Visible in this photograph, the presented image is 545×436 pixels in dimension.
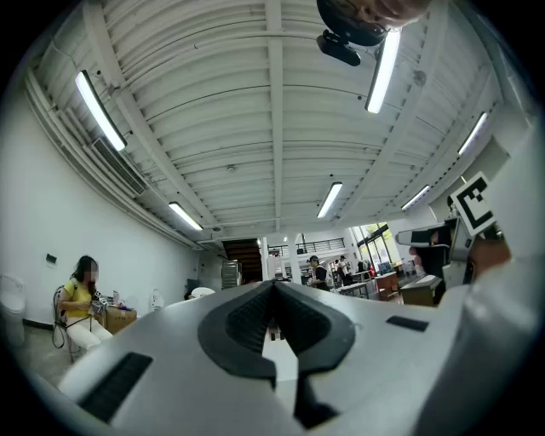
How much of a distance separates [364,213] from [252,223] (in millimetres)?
3847

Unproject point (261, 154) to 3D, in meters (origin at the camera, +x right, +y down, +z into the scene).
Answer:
(-0.142, -0.951, 1.829)

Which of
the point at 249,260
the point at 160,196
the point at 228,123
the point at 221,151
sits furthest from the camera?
the point at 249,260

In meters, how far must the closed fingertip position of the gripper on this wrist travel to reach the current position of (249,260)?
5.087

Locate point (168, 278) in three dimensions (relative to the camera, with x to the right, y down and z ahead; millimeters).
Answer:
(-2991, 1799, 2921)

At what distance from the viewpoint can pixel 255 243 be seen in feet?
15.001

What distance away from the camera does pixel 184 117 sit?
3.831 feet

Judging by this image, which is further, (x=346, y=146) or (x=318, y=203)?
(x=318, y=203)

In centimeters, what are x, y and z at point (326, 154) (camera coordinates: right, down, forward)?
(90.9, -103.1, 189.4)

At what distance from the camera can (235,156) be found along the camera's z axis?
70.97 inches

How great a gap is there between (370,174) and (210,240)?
4.708 metres

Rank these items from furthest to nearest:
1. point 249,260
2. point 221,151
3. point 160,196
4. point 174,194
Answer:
point 249,260 → point 174,194 → point 160,196 → point 221,151

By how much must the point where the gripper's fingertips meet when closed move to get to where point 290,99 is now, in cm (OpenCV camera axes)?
(21.9, -142.1, 105.6)

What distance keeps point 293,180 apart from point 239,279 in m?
3.360

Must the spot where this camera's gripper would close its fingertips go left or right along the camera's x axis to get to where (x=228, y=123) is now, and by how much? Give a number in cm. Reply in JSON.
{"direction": "left", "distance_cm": 54.1}

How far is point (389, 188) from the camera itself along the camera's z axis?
2.755 metres

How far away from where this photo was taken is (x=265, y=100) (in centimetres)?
117.3

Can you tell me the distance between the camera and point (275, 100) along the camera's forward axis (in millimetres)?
1067

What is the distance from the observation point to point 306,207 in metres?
3.311

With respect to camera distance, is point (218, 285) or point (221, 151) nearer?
point (221, 151)

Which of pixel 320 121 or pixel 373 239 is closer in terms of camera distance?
pixel 320 121

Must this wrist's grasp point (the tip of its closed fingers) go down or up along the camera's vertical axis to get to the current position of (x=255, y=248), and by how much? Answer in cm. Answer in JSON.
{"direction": "down", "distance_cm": 112.5}

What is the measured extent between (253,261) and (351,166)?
444.6cm

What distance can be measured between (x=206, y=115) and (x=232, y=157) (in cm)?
71.6

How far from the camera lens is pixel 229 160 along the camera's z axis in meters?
1.851

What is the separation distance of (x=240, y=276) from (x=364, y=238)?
237.96 inches

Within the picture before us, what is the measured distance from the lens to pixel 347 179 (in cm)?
243.1
